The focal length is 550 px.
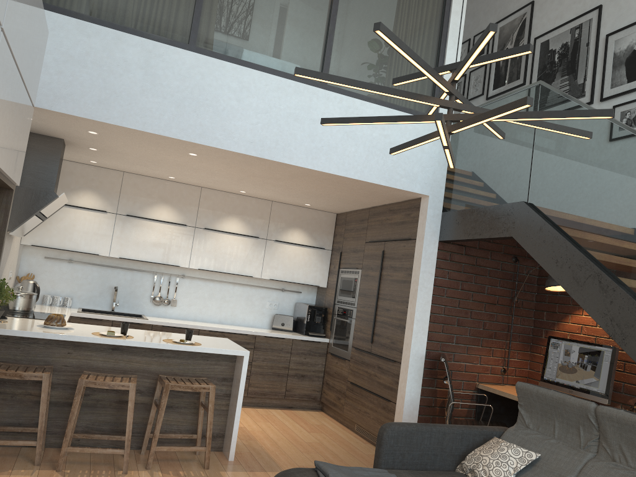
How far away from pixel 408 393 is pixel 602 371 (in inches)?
62.4

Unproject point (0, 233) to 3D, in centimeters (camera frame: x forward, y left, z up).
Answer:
(259, 150, 2)

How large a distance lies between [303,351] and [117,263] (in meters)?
2.37

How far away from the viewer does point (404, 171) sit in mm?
4964

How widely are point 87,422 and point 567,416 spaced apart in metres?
3.33

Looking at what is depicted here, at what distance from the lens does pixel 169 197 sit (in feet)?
20.4

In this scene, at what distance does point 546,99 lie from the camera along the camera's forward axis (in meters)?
4.14

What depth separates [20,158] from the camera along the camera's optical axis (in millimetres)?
2540

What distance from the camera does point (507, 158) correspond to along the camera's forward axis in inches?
175

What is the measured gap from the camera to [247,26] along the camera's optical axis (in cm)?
451

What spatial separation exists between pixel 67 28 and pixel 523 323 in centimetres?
471

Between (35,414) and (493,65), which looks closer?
(35,414)

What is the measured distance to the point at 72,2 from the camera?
4.02 m

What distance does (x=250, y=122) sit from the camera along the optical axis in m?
4.44

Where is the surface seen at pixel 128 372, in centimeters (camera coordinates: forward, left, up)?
(424, 146, -103)

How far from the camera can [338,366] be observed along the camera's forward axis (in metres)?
6.22

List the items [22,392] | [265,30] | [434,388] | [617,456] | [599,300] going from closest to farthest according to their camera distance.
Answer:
[617,456], [599,300], [22,392], [265,30], [434,388]

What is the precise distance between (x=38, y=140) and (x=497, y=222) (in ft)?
12.8

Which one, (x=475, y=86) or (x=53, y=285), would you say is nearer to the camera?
(x=53, y=285)

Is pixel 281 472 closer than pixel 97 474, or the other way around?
pixel 281 472

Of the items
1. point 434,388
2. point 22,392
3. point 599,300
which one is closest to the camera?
point 599,300

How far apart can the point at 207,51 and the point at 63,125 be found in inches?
49.8

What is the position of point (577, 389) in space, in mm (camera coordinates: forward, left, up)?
(4625, -2177, -1265)
